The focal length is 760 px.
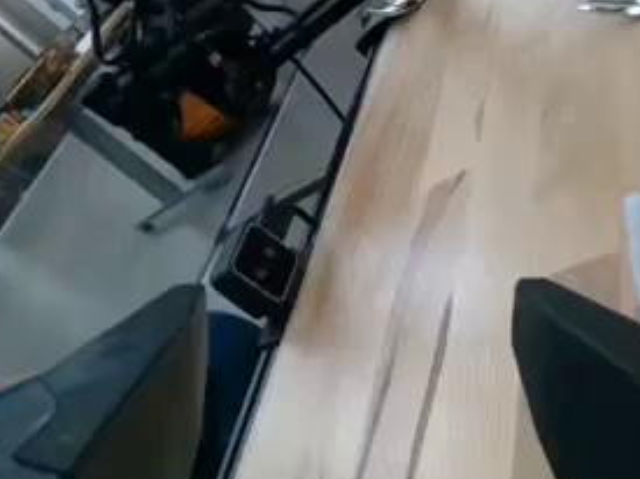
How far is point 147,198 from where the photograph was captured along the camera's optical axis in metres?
4.003

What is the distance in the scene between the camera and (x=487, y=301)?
364 millimetres

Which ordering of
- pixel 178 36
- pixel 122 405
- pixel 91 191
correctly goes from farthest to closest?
pixel 91 191, pixel 178 36, pixel 122 405

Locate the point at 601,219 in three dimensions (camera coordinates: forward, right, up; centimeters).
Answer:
(33.8, 12.4, 0.9)

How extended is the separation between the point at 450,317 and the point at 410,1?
0.402 metres

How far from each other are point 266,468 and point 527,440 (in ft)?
0.549

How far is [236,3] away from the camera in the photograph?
94.2 centimetres

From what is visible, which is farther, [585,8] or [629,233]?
[585,8]

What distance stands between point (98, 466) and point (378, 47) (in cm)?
68.0

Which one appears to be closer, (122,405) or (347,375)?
(122,405)

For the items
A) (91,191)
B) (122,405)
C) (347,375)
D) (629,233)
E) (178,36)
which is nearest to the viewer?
(122,405)

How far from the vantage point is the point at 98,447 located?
0.061 meters

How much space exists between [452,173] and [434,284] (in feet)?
0.285

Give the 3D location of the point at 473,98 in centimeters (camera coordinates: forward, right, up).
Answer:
(49.8, 10.1, 9.4)

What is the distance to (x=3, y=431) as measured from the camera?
0.063 m

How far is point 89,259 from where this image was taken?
392.9cm

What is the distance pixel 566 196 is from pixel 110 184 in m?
3.916

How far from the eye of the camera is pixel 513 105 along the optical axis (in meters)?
0.455

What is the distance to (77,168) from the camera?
4138mm

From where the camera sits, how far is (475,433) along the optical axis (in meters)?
0.318

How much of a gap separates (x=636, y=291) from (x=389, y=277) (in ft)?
0.542

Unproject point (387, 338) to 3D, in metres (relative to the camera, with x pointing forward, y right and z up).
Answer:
(0.405, 0.035, -0.051)
